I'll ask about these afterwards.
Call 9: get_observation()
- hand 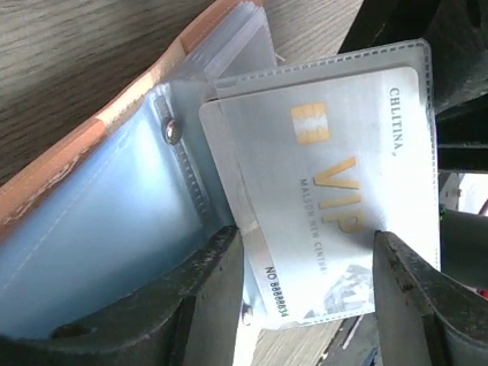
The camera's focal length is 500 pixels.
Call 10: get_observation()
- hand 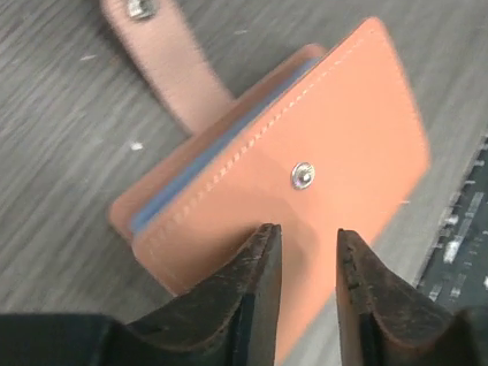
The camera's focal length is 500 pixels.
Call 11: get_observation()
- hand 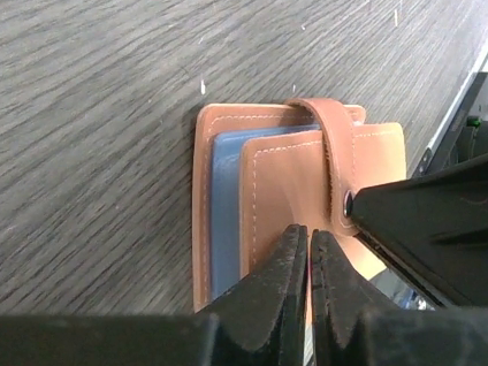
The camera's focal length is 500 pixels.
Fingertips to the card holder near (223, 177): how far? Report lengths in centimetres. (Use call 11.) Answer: 3.2 centimetres
